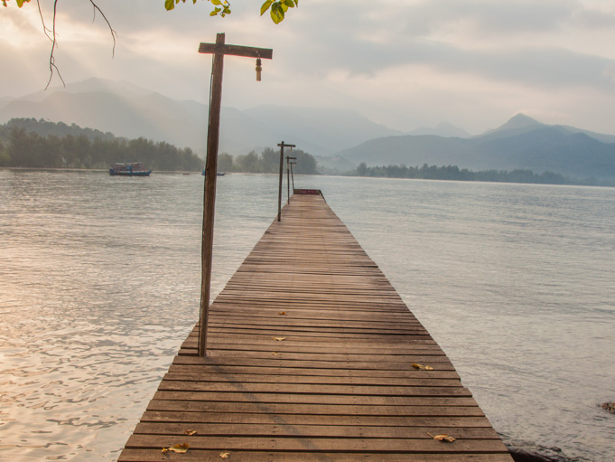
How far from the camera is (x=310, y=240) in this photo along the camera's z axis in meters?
15.0

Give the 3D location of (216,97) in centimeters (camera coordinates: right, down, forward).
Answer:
(-79, -115, 491)

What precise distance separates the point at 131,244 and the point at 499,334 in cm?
1811

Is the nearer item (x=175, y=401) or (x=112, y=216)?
(x=175, y=401)

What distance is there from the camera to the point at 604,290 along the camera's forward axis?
20104 millimetres

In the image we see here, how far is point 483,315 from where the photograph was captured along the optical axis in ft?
52.4

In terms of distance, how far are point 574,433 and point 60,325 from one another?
10589 millimetres

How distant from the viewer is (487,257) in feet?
91.8

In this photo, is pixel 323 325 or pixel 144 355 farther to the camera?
pixel 144 355

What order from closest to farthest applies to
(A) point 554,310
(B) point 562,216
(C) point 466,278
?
(A) point 554,310 < (C) point 466,278 < (B) point 562,216

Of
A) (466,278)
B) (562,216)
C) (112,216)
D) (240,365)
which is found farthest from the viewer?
(562,216)

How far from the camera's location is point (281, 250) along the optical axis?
12.8m

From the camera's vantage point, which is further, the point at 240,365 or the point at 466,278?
the point at 466,278

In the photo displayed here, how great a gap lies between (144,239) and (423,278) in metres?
14.7

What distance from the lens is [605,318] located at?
623 inches

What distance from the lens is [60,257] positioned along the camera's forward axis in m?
21.5

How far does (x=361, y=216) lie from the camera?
51992 mm

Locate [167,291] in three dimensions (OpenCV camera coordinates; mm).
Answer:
(-4177, 1837, 16731)

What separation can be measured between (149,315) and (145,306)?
963 mm

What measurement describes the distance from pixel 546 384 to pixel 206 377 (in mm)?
7982

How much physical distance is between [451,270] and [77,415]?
18134 millimetres

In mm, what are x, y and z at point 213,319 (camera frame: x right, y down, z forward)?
(-1143, 1092, 6808)

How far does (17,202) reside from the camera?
46.4 metres
